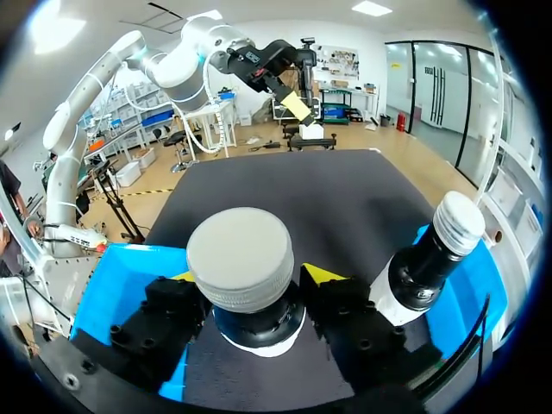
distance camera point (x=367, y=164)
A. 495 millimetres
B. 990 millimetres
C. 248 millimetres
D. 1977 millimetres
A. 495 millimetres
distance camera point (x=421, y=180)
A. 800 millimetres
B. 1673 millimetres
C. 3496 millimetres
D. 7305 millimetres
B. 1673 millimetres
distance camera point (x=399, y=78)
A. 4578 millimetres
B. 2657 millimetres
B. 2657 millimetres
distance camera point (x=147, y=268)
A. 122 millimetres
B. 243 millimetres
B. 243 millimetres
